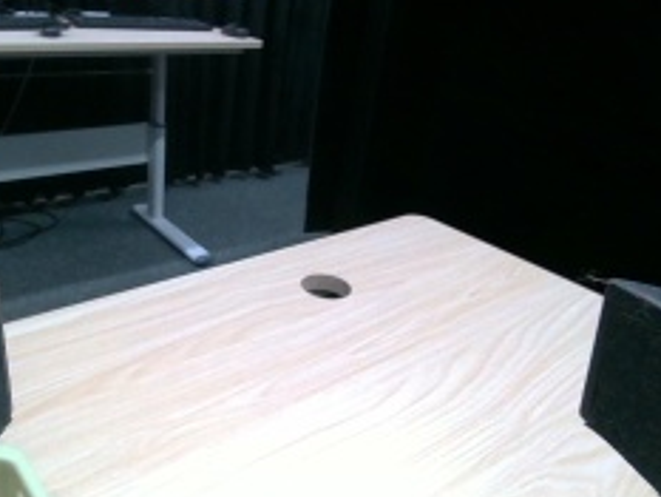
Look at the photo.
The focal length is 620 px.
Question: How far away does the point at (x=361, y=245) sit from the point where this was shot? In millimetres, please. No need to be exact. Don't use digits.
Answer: Seven hundred twenty-three millimetres.

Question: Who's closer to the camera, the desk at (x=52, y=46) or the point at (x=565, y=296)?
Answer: The point at (x=565, y=296).

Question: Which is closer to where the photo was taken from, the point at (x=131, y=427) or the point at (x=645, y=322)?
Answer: The point at (x=645, y=322).

